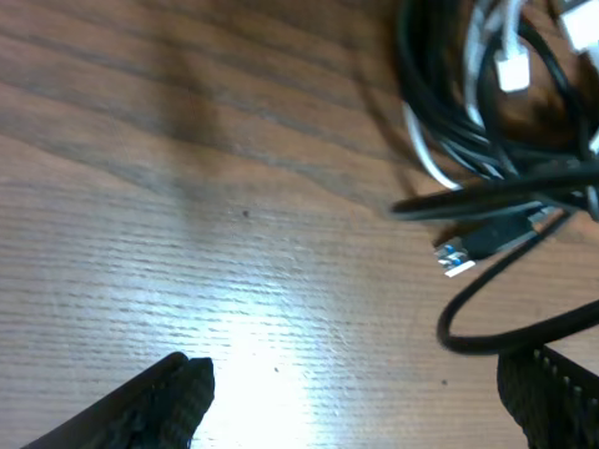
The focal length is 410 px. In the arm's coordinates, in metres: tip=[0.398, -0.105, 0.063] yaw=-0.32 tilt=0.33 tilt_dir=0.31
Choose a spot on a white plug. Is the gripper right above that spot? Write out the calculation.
White plug: at (585, 23)
Going straight down, the gripper lands at: (301, 264)
Offset right in the picture ≈ 0.113 m
Offset up in the picture ≈ 0.095 m
Picture right, in the arm's axes = (cos(yaw), sin(yaw)) = (cos(-0.32), sin(-0.32)) = (0.949, -0.315)
Picture up, in the arm's axes = (-sin(yaw), cos(yaw)) = (0.315, 0.949)
Move = offset right × picture right + offset up × picture up = 0.113 × (0.949, -0.315) + 0.095 × (0.315, 0.949) = (0.137, 0.055) m
New position = tip + move = (0.398, -0.105) + (0.137, 0.055) = (0.535, -0.050) m
Distance to move = √(0.137² + 0.055²) = 0.148 m
Lined up (within 0.02 m)? 0.148 ≥ 0.02, so no
